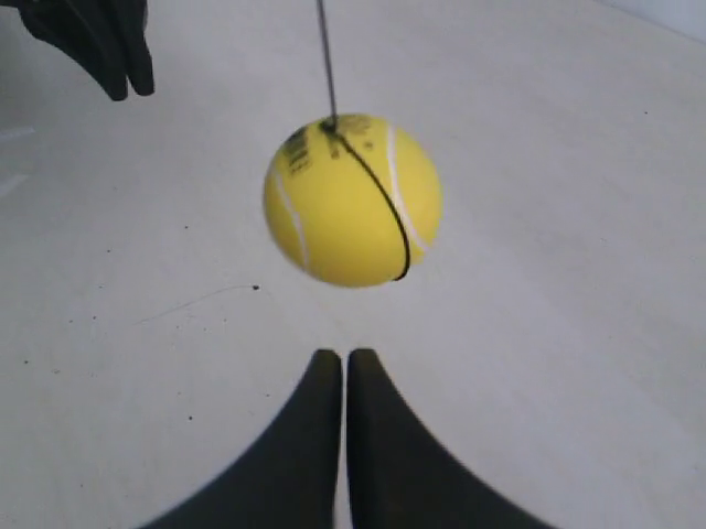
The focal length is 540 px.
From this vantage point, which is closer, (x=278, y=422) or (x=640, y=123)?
(x=278, y=422)

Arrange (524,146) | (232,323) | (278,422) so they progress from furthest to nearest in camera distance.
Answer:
(524,146) → (232,323) → (278,422)

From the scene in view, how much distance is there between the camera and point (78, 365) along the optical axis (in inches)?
11.11

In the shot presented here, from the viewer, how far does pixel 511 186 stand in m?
0.356

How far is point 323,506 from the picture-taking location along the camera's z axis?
6.2 centimetres

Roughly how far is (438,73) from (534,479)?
13.52 inches

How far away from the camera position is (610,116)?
401mm

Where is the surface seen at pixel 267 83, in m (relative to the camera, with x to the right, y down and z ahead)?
(-0.072, -0.136, 0.469)

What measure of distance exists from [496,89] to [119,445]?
36.6 cm

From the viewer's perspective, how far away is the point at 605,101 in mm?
415

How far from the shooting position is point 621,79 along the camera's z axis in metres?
0.435

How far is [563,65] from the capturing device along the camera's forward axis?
460 mm

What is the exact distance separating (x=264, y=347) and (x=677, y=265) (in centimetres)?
22.5

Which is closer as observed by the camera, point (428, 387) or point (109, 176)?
point (428, 387)

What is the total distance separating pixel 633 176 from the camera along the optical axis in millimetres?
351

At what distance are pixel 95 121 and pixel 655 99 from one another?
0.435 metres

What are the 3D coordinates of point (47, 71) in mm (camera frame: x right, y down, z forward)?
(-284, -160, 513)

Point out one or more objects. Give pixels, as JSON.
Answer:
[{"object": "ball", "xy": [353, 201]}]
